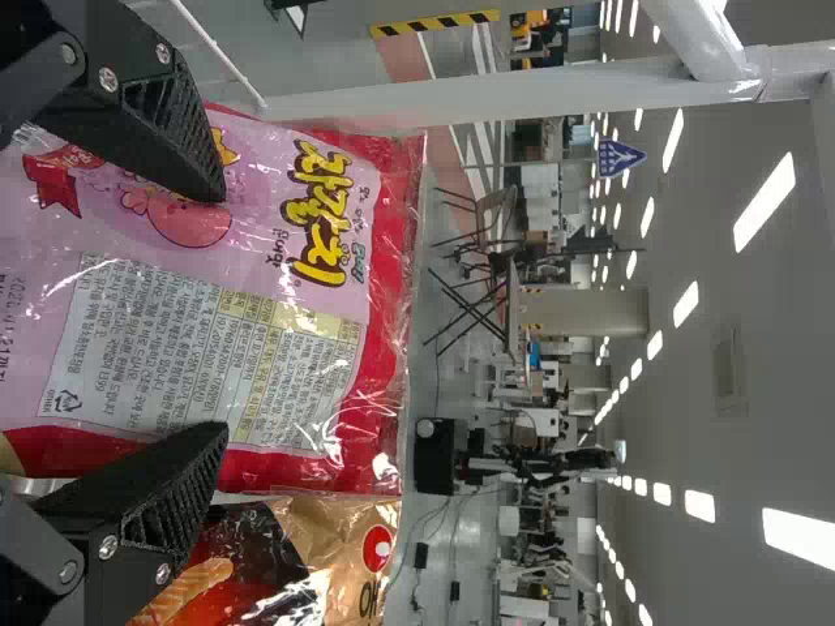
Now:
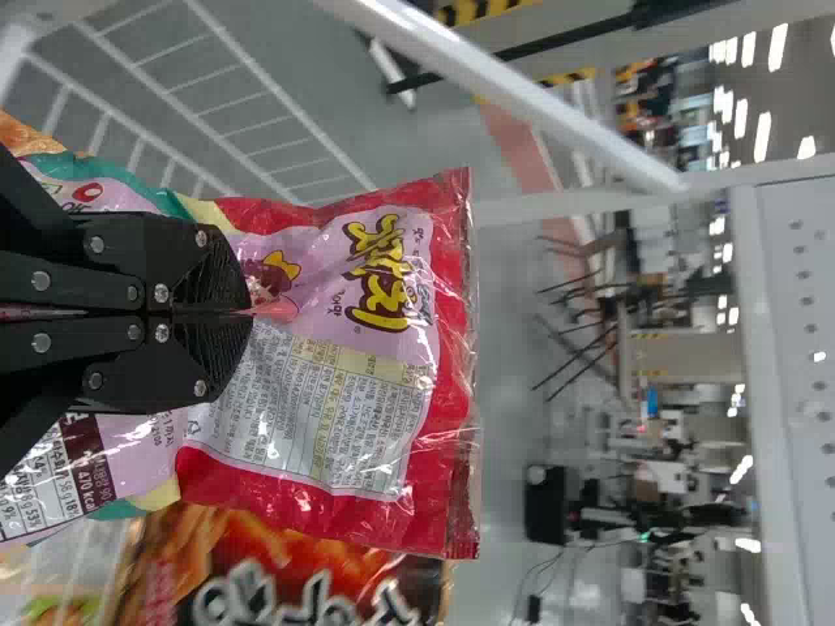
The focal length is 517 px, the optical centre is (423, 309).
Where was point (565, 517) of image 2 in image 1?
[454, 467]
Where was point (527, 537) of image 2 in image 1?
[416, 489]
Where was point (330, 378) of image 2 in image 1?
moved
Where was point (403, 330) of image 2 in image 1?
moved
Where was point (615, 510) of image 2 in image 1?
[499, 459]
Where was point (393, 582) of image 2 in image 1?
out of view
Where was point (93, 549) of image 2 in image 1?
out of view
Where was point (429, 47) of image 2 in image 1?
out of view
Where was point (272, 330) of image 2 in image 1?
moved
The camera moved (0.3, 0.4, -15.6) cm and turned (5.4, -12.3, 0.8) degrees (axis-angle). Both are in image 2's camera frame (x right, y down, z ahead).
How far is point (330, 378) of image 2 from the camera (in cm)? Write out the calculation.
Same point in image 1: it moved, so can't triangulate
Estimated depth ≈ 15.9 cm
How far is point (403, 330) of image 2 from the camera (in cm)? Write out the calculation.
Same point in image 1: it moved, so can't triangulate
Estimated depth ≈ 16.5 cm
